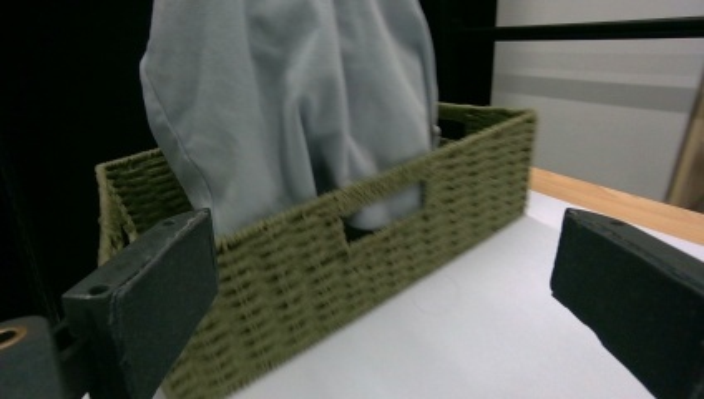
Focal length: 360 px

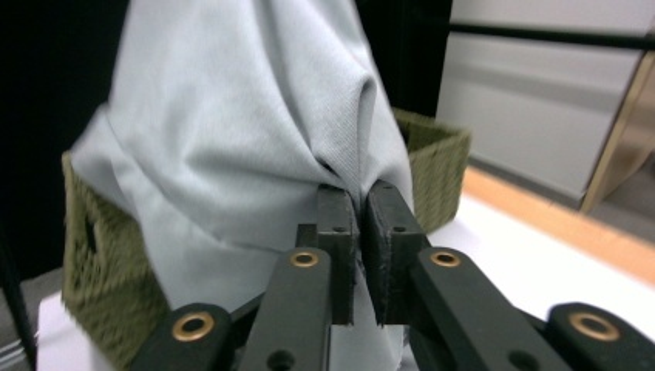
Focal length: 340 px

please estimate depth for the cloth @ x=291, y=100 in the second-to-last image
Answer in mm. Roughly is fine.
Estimated at 234 mm.

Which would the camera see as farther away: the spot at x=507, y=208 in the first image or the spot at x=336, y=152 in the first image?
The farther one is the spot at x=507, y=208 in the first image.

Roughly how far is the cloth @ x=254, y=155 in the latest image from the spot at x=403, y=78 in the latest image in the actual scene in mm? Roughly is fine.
1489 mm

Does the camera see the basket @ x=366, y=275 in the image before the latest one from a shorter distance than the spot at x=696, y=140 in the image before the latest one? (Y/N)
Y

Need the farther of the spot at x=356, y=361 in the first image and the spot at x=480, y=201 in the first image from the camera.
The spot at x=480, y=201 in the first image is the farther one.

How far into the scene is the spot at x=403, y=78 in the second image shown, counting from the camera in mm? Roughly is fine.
The spot at x=403, y=78 in the second image shown sits about 1468 mm away.

